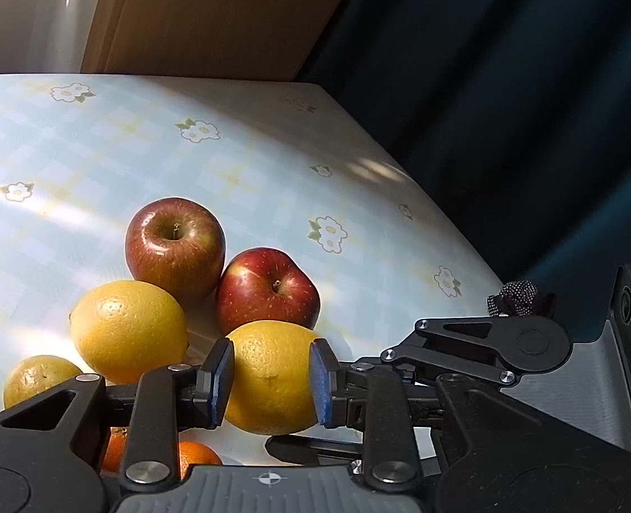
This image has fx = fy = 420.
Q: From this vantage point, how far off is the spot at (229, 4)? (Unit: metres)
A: Roughly 0.433 m from the viewpoint.
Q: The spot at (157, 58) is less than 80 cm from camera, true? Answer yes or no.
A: yes
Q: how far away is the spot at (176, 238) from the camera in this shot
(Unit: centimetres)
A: About 22.9 cm from the camera.
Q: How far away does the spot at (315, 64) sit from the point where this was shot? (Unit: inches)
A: Depth: 24.1 in.
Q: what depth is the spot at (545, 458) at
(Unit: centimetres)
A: 5.9 cm.
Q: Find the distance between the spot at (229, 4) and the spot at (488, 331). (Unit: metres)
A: 0.454 m
